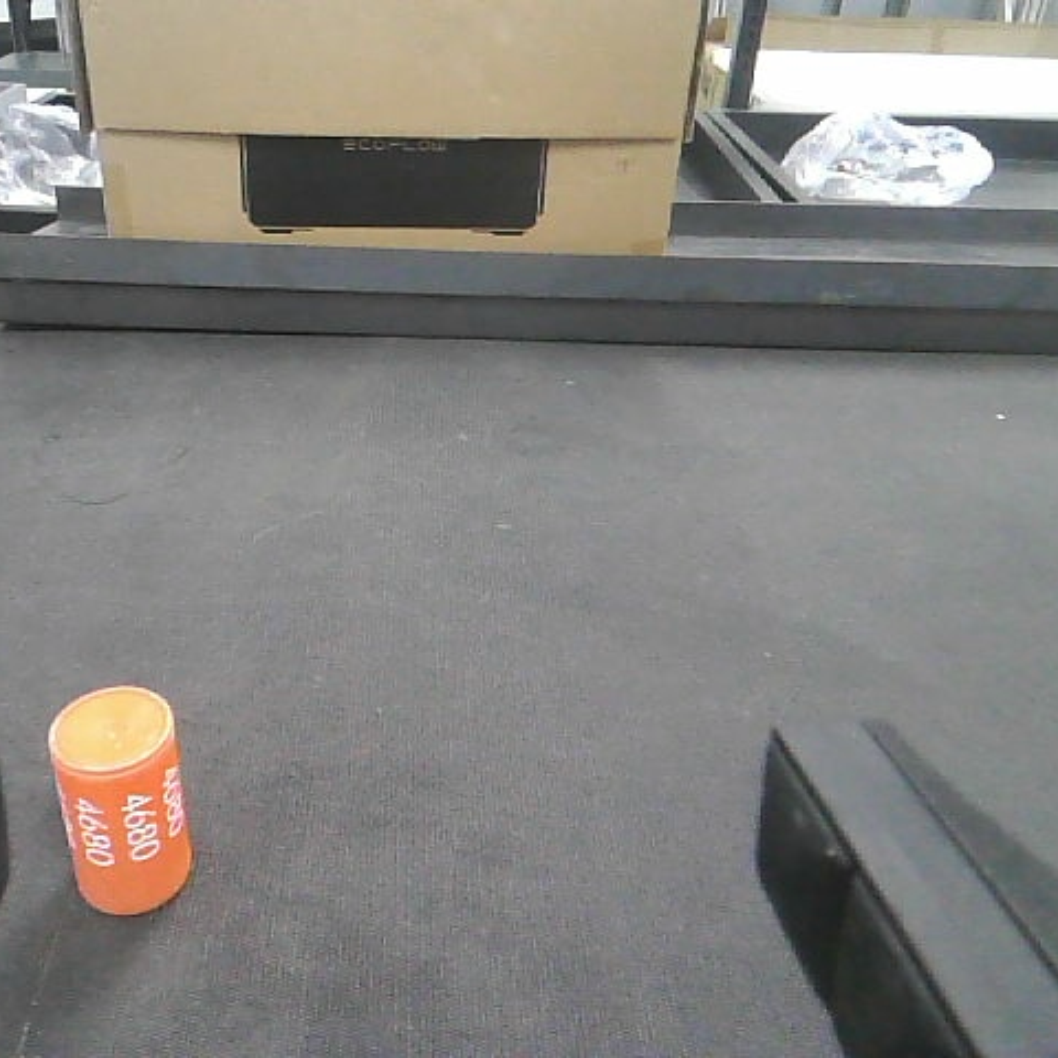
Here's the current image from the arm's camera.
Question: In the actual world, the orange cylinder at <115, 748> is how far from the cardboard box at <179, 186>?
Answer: 22.6 in

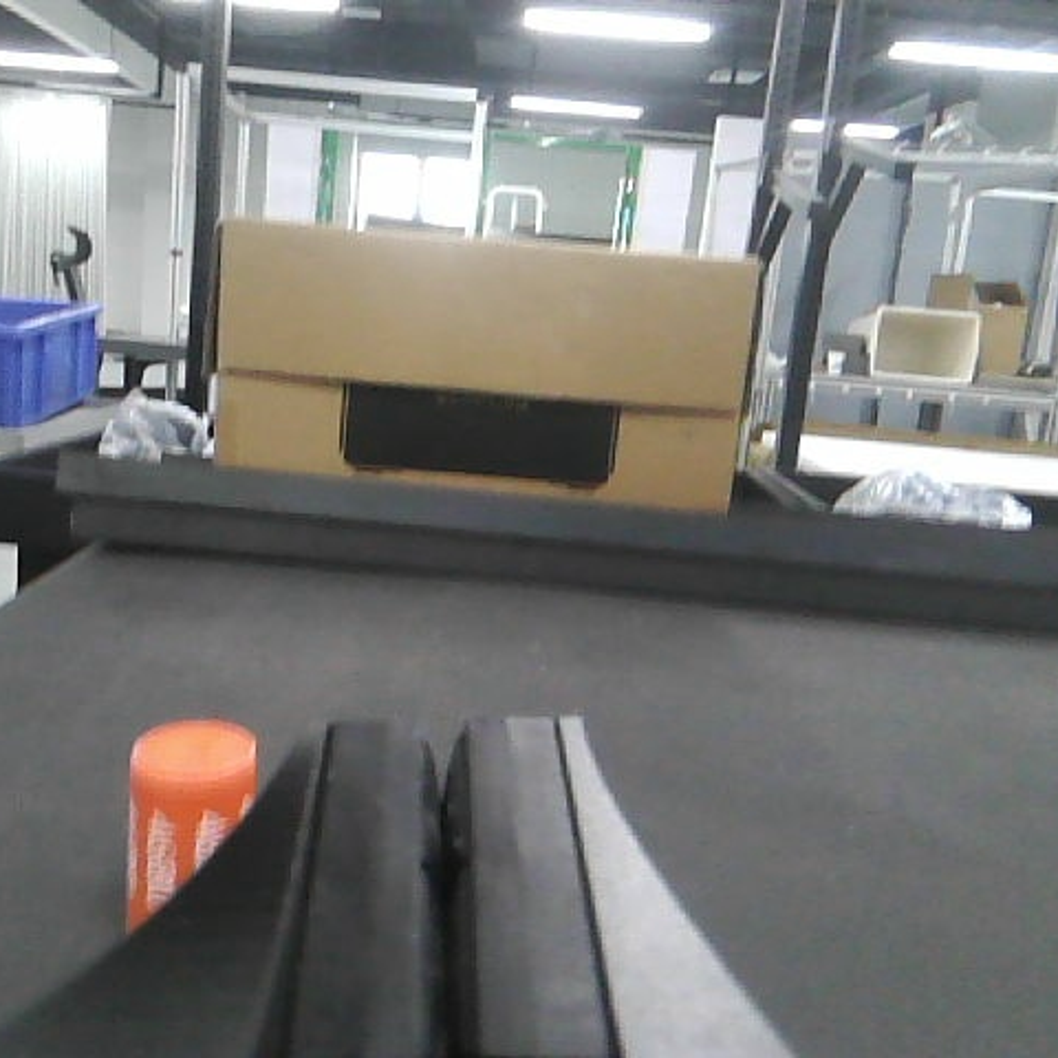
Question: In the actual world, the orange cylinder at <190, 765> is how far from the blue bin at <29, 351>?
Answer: 51.3 in

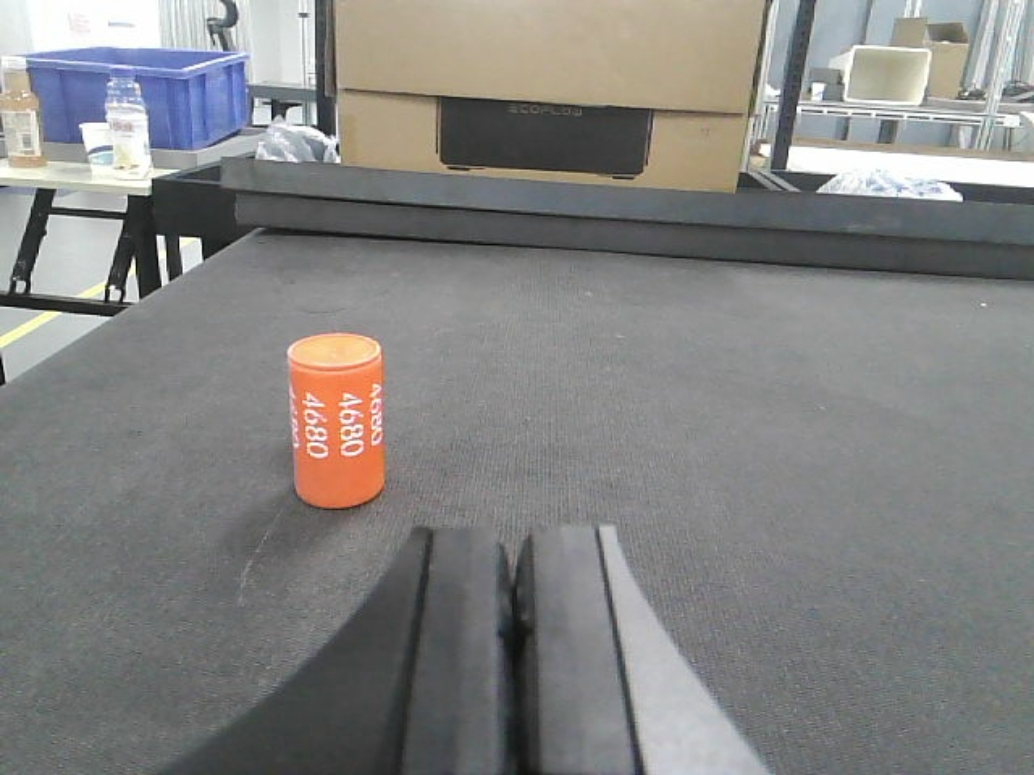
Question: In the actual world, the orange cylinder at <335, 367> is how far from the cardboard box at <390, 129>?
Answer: 23.2 in

